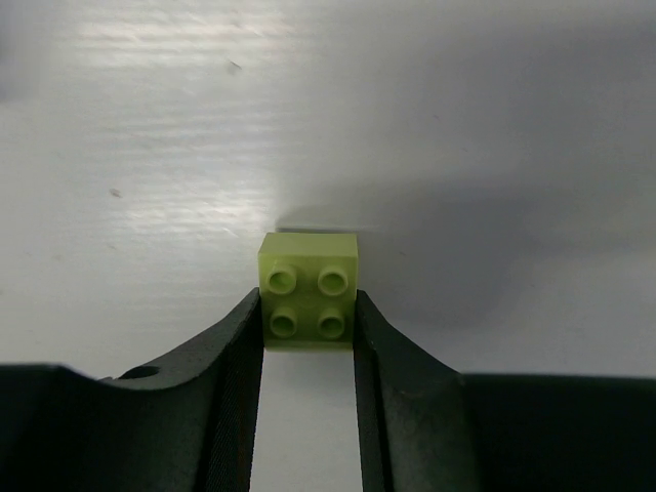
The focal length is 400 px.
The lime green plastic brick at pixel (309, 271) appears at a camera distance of 130 mm.
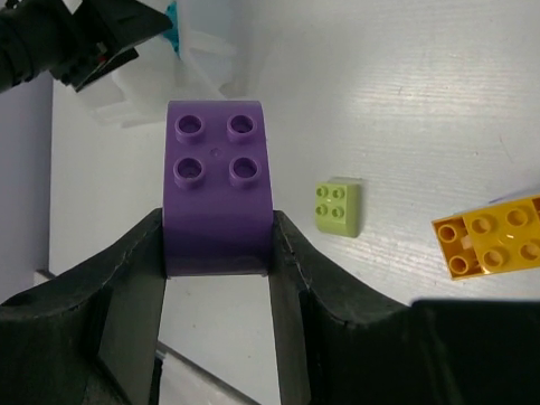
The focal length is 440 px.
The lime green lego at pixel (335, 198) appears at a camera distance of 372 mm.
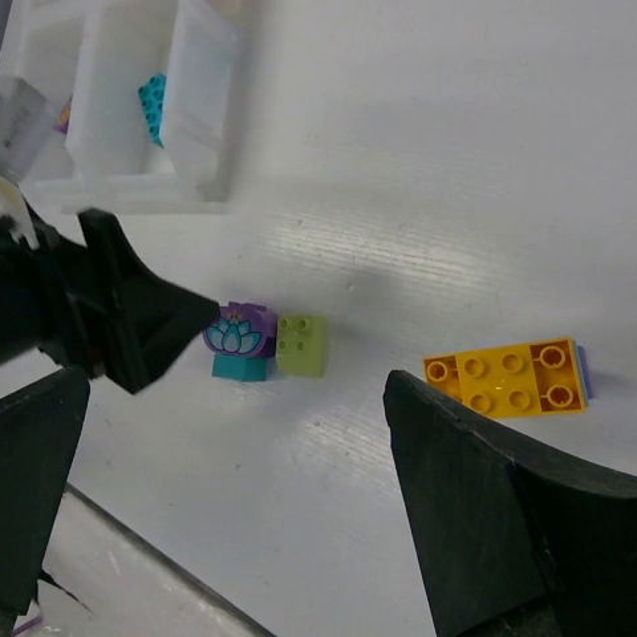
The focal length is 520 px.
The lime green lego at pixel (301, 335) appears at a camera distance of 393 mm.
